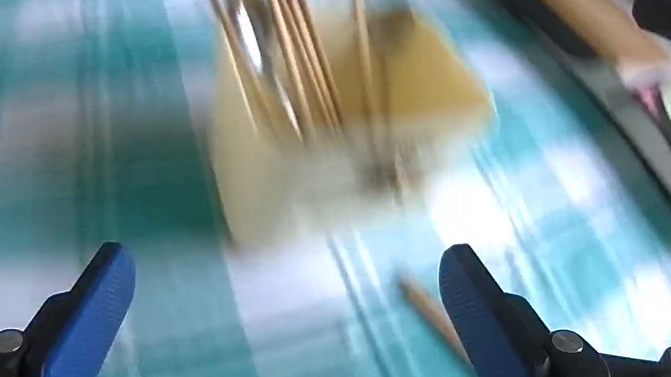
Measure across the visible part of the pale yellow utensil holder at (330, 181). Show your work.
True size ≈ 14.9 cm
Edges: (331, 17), (367, 222)
Apparent size = √((367 − 331)² + (222 − 17)²) = 208 px
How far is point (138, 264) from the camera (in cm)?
29.2
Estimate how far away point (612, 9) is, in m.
0.592
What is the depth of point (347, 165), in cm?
23.9
